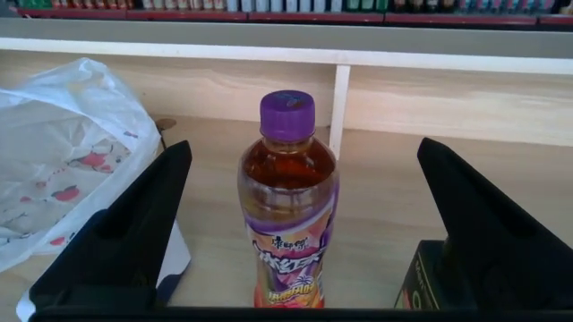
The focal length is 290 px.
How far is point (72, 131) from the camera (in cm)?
51.3
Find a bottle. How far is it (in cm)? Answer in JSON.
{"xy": [287, 178], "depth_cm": 14.4}
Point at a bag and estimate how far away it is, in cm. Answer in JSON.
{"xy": [81, 134], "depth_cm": 51.5}
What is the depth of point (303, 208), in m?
0.155
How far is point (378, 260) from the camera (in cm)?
32.1
